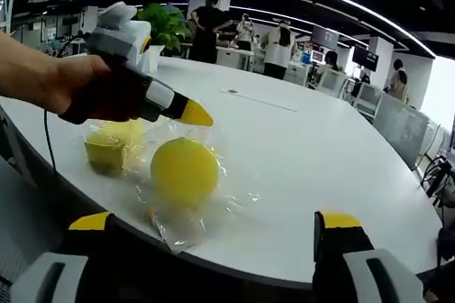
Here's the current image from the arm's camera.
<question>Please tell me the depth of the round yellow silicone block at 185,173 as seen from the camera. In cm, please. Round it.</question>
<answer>About 21cm</answer>
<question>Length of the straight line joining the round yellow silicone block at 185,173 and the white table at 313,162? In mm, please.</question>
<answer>About 275mm</answer>
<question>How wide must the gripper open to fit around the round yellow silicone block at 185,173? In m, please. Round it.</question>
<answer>About 0.08m</answer>
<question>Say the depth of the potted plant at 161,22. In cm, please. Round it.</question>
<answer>About 70cm</answer>
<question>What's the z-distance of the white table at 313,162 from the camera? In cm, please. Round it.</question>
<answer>About 35cm</answer>
